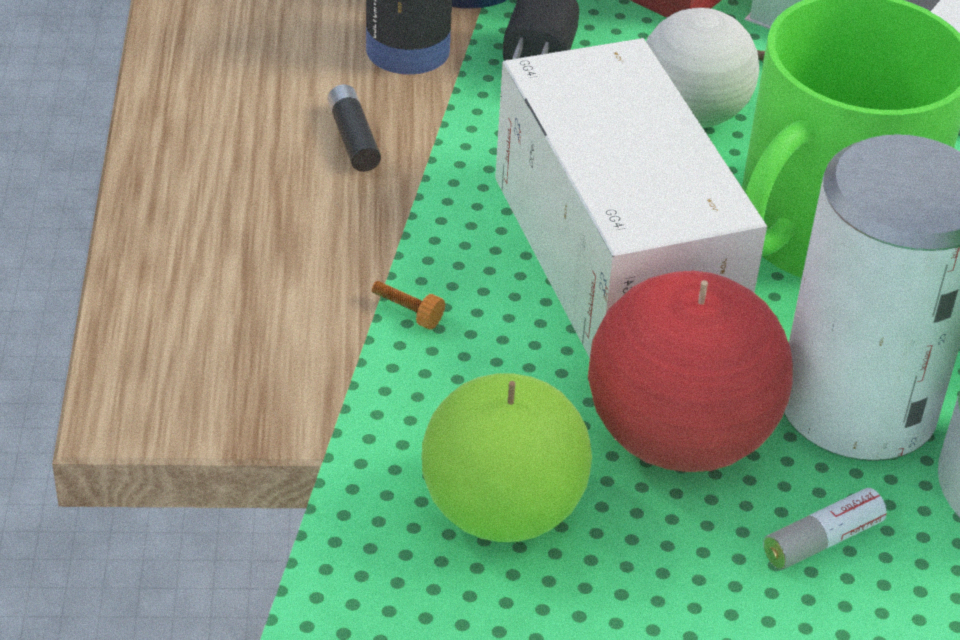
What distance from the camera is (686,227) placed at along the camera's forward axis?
80.8 cm

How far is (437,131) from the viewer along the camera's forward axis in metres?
0.957

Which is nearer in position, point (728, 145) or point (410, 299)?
point (410, 299)

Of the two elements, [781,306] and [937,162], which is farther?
[781,306]

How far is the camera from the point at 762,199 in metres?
0.833

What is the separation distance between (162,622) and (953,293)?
4.100ft

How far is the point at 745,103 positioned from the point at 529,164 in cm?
13.1

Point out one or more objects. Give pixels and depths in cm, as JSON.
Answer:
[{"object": "ball", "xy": [707, 62], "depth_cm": 92.7}, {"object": "bolt", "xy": [423, 308], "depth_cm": 84.9}]

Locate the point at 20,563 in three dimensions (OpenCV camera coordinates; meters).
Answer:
(-0.439, 0.233, 1.912)

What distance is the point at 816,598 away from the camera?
0.759 metres

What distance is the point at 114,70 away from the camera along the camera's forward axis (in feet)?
8.148

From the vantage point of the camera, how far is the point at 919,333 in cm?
75.9

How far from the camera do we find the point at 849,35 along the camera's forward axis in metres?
0.899

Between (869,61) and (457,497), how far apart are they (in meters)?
0.308

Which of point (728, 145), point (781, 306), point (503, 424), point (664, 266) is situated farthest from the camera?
point (728, 145)

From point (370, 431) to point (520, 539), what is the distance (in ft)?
0.297

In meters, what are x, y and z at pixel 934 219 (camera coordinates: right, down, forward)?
(0.167, -0.037, 0.735)

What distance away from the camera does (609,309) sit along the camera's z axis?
2.600ft
